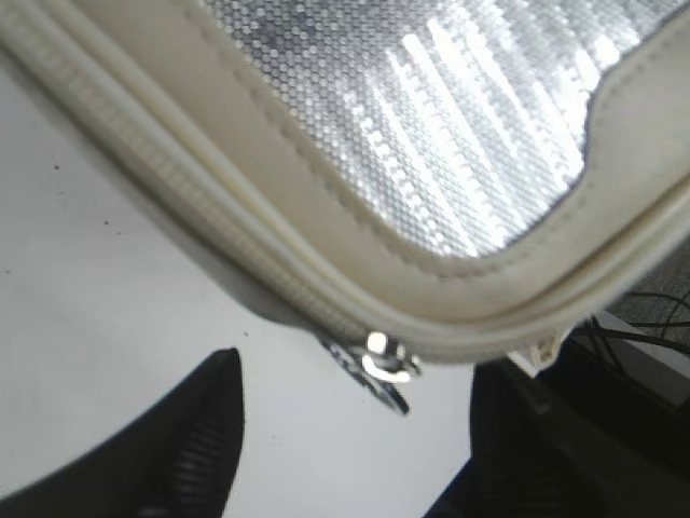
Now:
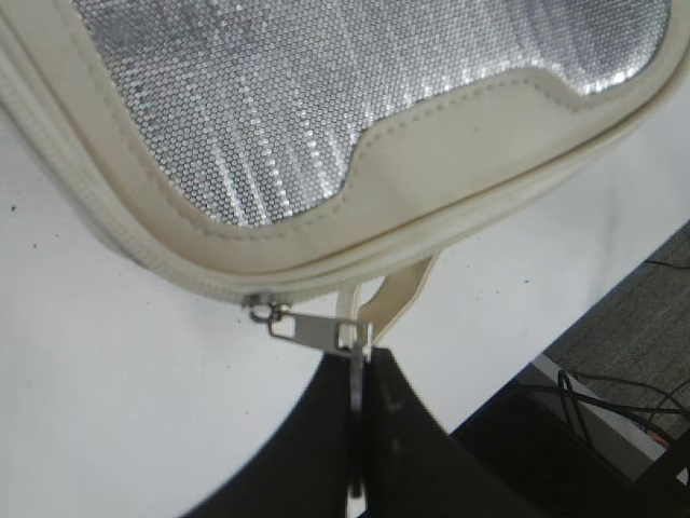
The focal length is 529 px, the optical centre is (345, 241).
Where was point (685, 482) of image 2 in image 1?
out of view
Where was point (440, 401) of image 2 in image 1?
hidden
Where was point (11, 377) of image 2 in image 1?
[0, 440]
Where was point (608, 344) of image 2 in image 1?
hidden
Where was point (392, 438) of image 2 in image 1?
on the gripper
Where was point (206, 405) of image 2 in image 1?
hidden
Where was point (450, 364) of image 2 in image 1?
hidden
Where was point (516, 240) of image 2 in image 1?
hidden
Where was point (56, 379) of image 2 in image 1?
[52, 433]
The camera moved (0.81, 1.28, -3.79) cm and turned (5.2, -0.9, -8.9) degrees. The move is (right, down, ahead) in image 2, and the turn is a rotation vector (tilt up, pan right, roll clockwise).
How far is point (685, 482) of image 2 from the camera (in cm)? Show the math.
Same point in image 1: out of view, so can't triangulate
Depth by eye: about 44.8 cm
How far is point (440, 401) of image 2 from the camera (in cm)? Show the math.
Same point in image 1: hidden, so can't triangulate
Depth by eye: about 28.2 cm
